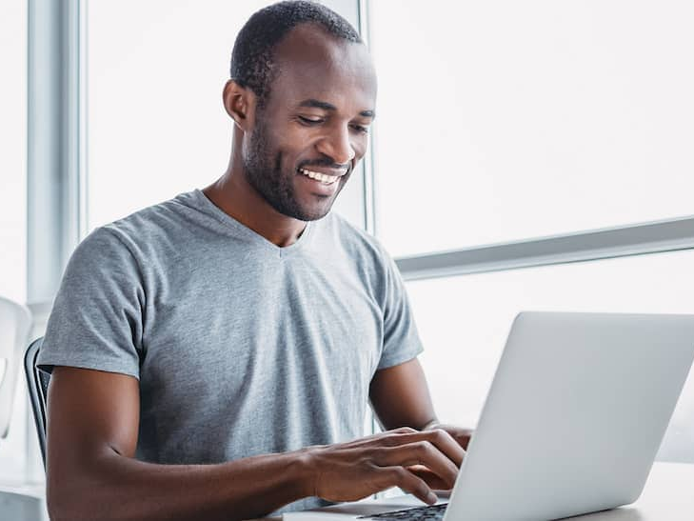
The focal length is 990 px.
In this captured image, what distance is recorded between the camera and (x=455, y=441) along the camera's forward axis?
3.27ft

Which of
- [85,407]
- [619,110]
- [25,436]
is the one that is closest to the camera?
[85,407]

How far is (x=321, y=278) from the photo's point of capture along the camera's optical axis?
145 cm

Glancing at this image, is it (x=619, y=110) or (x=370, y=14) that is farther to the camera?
(x=370, y=14)

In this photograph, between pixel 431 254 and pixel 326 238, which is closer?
pixel 326 238

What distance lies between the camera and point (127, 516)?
41.6 inches

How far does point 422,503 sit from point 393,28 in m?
1.40

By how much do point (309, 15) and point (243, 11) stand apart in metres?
1.14

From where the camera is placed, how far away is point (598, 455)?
2.99 ft

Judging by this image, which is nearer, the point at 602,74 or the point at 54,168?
the point at 602,74

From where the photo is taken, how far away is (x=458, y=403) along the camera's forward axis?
6.42ft

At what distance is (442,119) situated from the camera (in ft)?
6.73

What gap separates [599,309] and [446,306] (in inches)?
14.7

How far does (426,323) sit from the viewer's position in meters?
2.04

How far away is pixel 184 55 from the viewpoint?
107 inches

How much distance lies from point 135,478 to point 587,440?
0.47 m

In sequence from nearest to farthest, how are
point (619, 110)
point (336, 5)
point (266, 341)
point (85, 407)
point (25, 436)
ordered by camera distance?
point (85, 407) → point (266, 341) → point (619, 110) → point (336, 5) → point (25, 436)

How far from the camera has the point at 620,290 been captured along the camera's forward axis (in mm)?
1701

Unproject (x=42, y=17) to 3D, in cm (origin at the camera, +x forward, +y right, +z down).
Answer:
(321, -97, -77)

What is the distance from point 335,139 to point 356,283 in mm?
248

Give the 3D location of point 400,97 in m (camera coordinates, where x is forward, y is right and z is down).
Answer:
(2.14, 0.12, -0.35)

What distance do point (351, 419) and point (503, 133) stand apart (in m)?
0.74

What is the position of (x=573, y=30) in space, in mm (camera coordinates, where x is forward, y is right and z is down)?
(1817, 418, -423)
